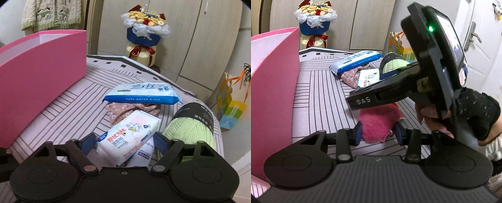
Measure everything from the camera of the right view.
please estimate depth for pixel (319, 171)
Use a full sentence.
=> Pixel (319, 171) has a depth from the camera of 4.4cm.
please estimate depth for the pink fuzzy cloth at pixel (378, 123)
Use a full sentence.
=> The pink fuzzy cloth at pixel (378, 123) has a depth from the camera of 13.7cm.
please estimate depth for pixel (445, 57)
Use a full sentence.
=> Pixel (445, 57) has a depth from the camera of 8.0cm.
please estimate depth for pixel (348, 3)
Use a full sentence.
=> Pixel (348, 3) has a depth from the camera of 68.0cm.
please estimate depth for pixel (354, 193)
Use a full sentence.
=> Pixel (354, 193) has a depth from the camera of 3.4cm.
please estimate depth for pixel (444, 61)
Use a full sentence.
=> Pixel (444, 61) has a depth from the camera of 8.1cm.
